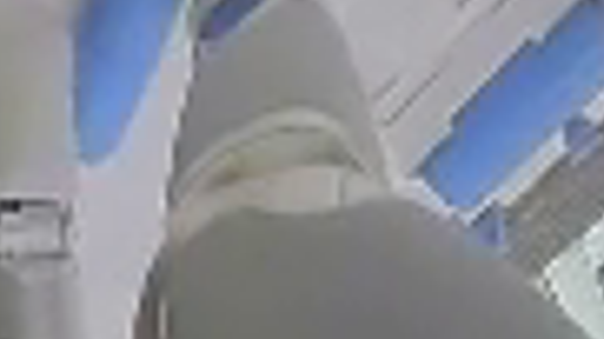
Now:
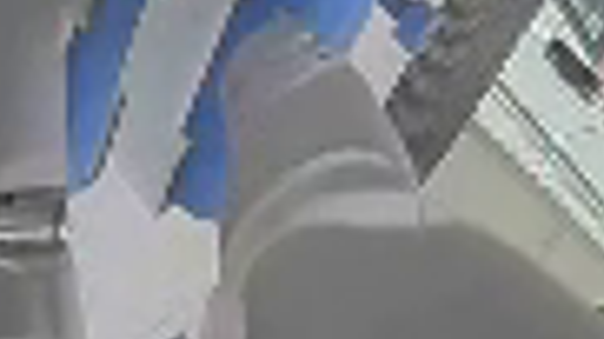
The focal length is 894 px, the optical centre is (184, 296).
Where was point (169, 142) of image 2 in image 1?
[436, 126]
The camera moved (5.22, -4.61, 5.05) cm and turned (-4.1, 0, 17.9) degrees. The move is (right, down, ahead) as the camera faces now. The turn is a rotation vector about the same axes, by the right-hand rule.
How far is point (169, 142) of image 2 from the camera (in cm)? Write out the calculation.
In image 1: (436, 126)
Lens distortion: too large to triangulate
Depth ≈ 17.3 cm
